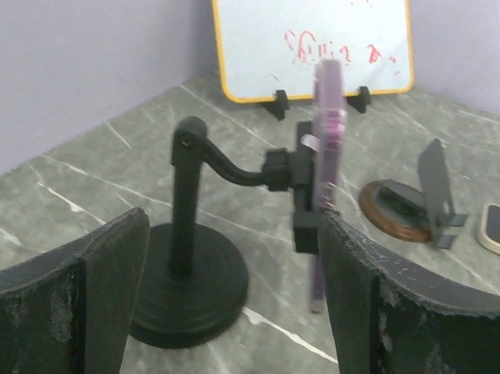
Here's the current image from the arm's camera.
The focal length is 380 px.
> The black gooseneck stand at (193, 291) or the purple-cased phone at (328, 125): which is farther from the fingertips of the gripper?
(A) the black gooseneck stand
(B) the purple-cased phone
A
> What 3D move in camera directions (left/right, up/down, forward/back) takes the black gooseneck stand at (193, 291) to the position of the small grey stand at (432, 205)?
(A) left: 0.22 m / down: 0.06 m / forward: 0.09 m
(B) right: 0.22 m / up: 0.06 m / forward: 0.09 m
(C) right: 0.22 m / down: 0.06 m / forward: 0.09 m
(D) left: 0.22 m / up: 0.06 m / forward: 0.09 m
B
